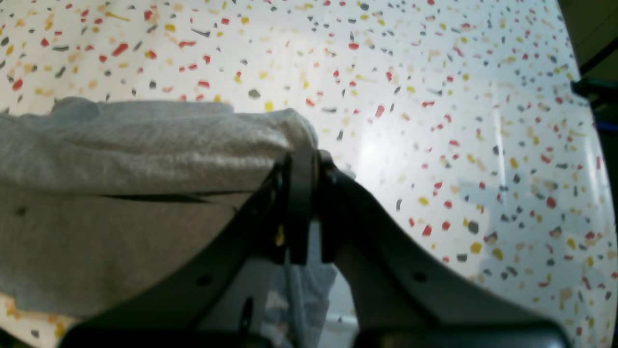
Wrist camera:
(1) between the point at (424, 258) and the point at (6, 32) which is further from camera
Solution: point at (6, 32)
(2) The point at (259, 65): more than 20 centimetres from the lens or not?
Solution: Yep
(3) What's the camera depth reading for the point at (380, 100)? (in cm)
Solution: 33.2
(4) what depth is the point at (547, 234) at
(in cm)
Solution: 29.7
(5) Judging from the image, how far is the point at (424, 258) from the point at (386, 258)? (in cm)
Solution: 0.9
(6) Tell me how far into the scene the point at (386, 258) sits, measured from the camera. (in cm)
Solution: 6.1
